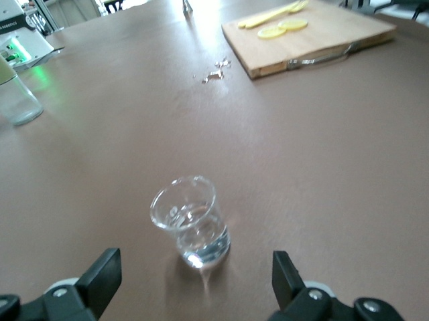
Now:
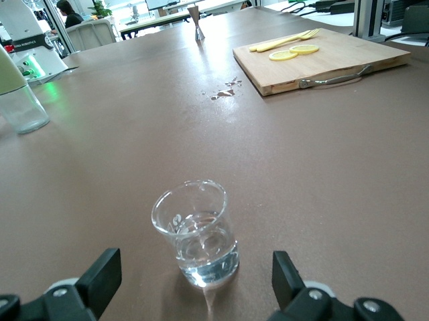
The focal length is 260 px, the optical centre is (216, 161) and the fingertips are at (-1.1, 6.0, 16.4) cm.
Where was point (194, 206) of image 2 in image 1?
[187, 198]
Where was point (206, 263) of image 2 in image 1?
[202, 248]
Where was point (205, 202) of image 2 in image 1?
[197, 195]
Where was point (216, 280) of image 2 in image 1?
[211, 261]
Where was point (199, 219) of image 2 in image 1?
[193, 208]
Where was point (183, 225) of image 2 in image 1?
[179, 215]
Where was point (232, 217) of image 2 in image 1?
[223, 204]
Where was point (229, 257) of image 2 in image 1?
[220, 240]
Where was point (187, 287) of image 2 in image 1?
[186, 267]
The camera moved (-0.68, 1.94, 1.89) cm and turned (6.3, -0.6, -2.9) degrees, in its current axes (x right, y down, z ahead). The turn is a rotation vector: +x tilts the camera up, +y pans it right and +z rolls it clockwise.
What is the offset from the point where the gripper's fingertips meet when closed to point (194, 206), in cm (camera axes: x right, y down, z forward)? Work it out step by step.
Match in image 1: (187, 198)
Lens distortion: small
Without the rotation = (187, 198) rotated by (-6.3, 0.6, 2.9) degrees = (187, 226)
Disparity in y = 226 - 206 = 20 px
Pixels from centre = 226 - 161 = 65 px
Depth = (focal length × move down - pixels from centre × move ahead) / disparity = (260 × 1.94 - 65 × 1.89) / 20 = (504.4 - 122.85) / 20 = 381.55 / 20 = 19.1 cm
Right of the camera = (x - centre x) × depth / focal length = (194 - 216) × 19.1 / 260 = -1.6 cm
Down from the camera = (y - centre y) × depth / focal length = (206 - 161) × 19.1 / 260 = 3.3 cm
Offset = (right, down, depth) - fingertips = (-1.6, 3.3, 19.1) - (-1.1, 6.0, 16.4) = (-0.5, -2.7, 2.7) cm
Between the fingers? no
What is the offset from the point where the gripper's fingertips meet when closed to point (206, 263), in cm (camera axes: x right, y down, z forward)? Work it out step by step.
Match in image 1: (202, 248)
Lens distortion: small
Without the rotation = (202, 248) rotated by (-6.3, 0.6, 2.9) degrees = (199, 280)
Disparity in y = 280 - 263 = 17 px
Pixels from centre = 280 - 161 = 119 px
Depth = (focal length × move down - pixels from centre × move ahead) / disparity = (260 × 1.94 - 119 × 1.89) / 17 = (504.4 - 224.91) / 17 = 279.49 / 17 = 16.4 cm
Right of the camera = (x - centre x) × depth / focal length = (206 - 216) × 16.4 / 260 = -0.6 cm
Down from the camera = (y - centre y) × depth / focal length = (263 - 161) × 16.4 / 260 = 6.4 cm
Offset = (right, down, depth) - fingertips = (-0.6, 6.4, 16.4) - (-1.1, 6.0, 16.4) = (0.5, 0.4, 0.0) cm
Between the fingers? yes
